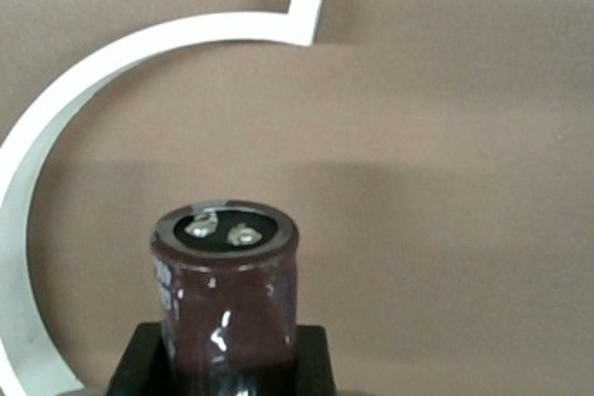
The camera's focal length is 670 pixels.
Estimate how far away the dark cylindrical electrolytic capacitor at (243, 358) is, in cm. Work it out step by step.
Real span ≈ 2.5 cm
Endpoints: (171, 358), (293, 358)
Apparent span = 293 − 171 = 122 px
Depth = focal length × real span / apparent span = 670 × 2.5 / 122 = 13.7 cm
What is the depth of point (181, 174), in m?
0.21
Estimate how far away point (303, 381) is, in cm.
13.4
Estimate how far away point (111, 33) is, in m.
0.20
